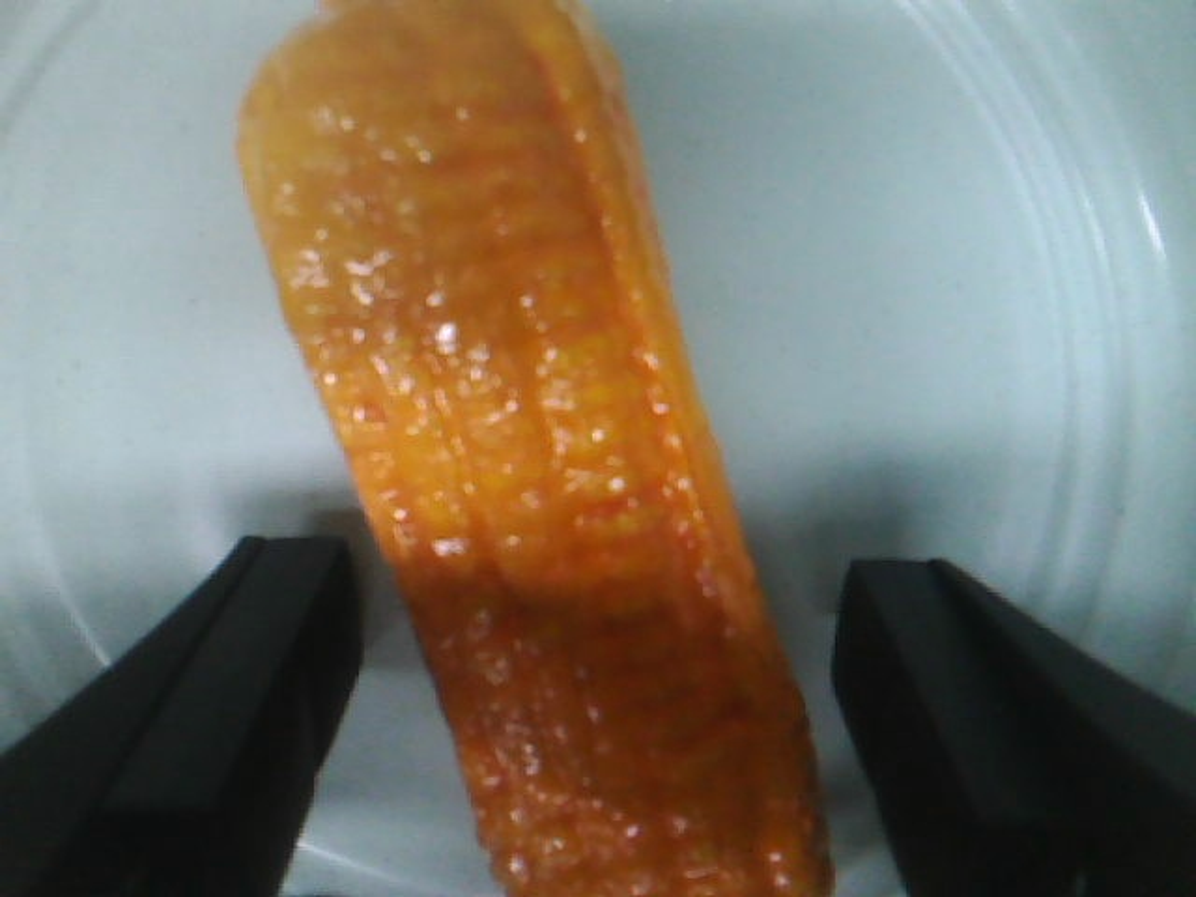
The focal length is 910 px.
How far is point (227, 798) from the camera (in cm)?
7.2
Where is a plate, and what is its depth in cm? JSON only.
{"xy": [927, 204], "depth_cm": 12.4}
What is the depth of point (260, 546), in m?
0.10
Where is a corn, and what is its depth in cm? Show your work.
Location: (445, 185)
Opposite edges: (366, 510), (702, 413)
Span in the image = sqrt((702 - 366)^2 + (510 - 413)^2) = 350 px
Actual span ≈ 3.5 cm
Distance = focal length * actual span / span in the image = 910 * 3.5 / 350 = 9.1 cm
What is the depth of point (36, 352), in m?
0.12
